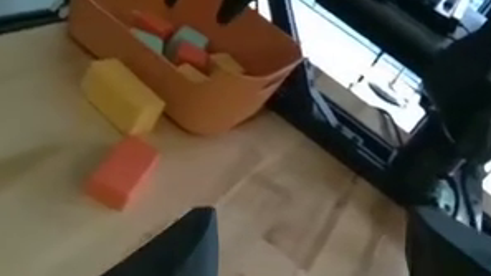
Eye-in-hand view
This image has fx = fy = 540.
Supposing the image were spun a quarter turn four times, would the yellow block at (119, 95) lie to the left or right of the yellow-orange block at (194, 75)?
left
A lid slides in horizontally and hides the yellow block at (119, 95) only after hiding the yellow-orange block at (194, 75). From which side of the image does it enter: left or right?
right
